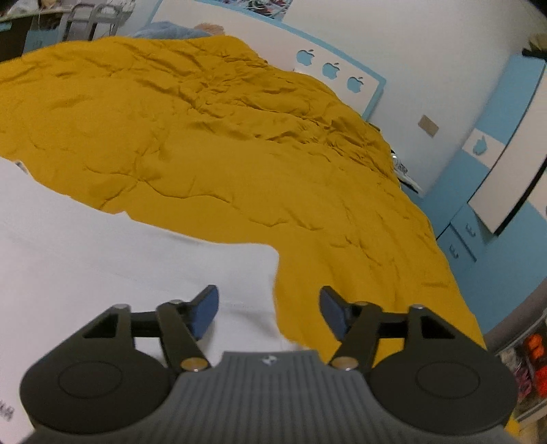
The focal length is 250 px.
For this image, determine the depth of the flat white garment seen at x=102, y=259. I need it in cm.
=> 14.8
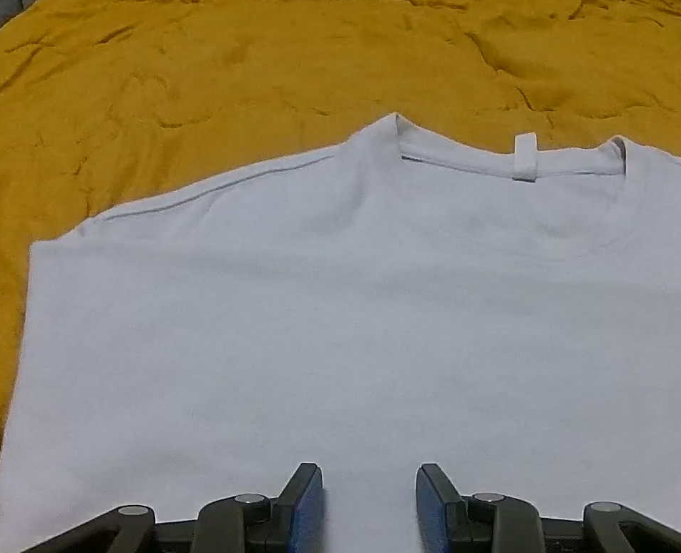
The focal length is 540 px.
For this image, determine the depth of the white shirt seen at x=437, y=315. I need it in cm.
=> 20.7
